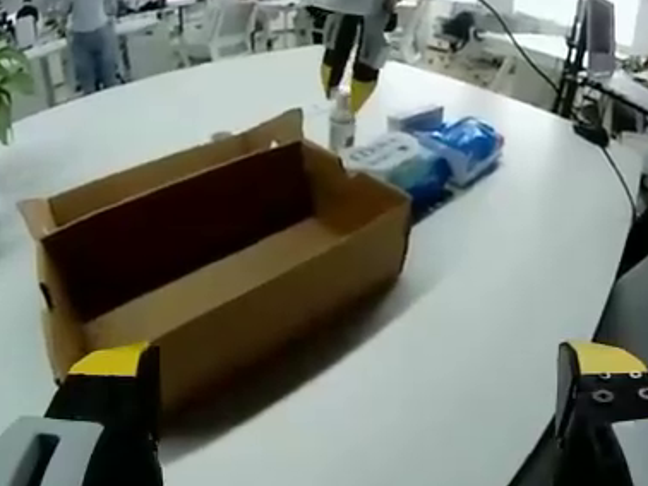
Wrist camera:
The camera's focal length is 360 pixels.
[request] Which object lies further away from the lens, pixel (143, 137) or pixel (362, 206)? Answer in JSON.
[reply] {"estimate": "pixel (143, 137)"}
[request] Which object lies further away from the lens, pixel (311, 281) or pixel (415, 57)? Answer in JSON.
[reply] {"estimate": "pixel (415, 57)"}
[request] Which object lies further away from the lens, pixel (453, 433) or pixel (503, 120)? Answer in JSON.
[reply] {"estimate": "pixel (503, 120)"}
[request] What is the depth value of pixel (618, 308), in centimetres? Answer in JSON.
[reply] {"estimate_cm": 28.8}
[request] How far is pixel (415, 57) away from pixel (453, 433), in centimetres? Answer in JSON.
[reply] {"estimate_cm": 255.5}
